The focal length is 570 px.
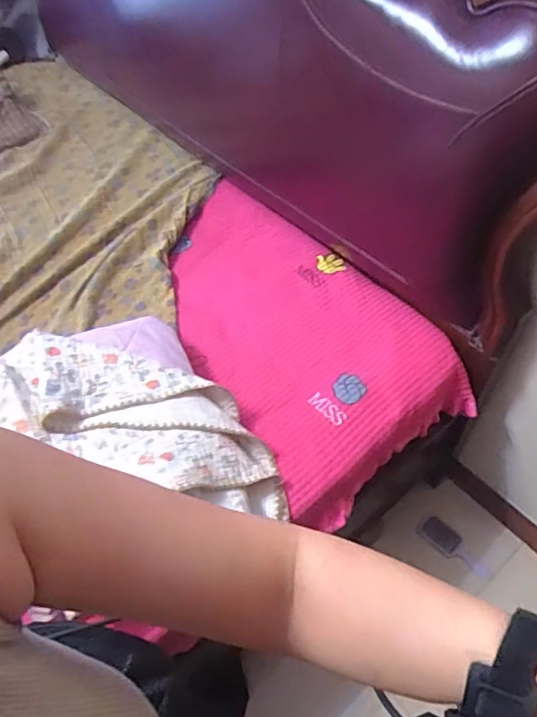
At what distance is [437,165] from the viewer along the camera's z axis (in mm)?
1161

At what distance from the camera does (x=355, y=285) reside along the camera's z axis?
4.155ft

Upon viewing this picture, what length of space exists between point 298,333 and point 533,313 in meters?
0.456

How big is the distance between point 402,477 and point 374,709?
0.531 metres

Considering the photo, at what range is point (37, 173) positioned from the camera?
4.965ft

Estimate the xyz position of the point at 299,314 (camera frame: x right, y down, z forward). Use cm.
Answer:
(6.6, -9.5, 122.7)

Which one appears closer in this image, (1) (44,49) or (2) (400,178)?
(2) (400,178)

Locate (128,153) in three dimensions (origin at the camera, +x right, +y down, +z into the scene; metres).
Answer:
(-0.375, -0.548, 1.514)

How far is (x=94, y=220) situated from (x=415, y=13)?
83.4cm

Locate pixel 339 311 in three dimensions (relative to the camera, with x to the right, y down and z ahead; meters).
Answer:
(0.155, -0.103, 1.235)

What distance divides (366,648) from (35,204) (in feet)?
4.522

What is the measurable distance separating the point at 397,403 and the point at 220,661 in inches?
22.87

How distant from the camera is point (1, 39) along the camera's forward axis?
1.757 meters

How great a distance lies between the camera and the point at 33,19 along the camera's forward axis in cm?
176.2

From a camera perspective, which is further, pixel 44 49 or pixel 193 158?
pixel 44 49

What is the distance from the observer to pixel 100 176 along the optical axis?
4.799 feet

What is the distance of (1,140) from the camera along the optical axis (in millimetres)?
1525

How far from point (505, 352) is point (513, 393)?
134mm

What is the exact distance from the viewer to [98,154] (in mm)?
1536

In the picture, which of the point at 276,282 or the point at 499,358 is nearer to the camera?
the point at 499,358

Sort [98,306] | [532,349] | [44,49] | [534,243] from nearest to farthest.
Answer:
[534,243] → [532,349] → [98,306] → [44,49]

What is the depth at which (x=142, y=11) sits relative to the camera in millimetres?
1597

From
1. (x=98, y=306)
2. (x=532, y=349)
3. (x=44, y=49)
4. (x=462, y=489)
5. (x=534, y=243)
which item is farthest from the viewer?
(x=44, y=49)
